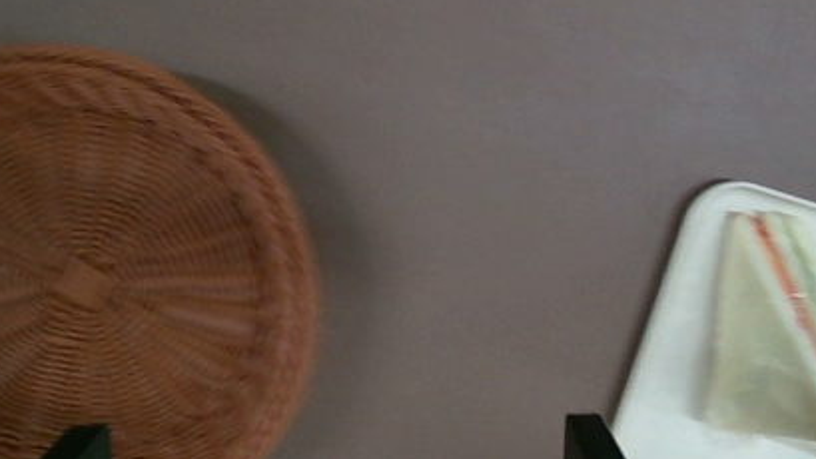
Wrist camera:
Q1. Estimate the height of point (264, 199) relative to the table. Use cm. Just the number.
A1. 6.2

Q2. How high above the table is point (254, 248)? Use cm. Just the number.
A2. 2.0

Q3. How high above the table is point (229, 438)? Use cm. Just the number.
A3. 3.9

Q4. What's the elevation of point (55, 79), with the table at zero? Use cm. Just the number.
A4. 4.7

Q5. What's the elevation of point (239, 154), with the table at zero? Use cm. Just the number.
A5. 6.2

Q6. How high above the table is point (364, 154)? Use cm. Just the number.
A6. 0.0

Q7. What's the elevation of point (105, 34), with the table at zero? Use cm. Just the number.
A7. 0.0

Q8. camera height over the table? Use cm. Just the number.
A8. 49.3

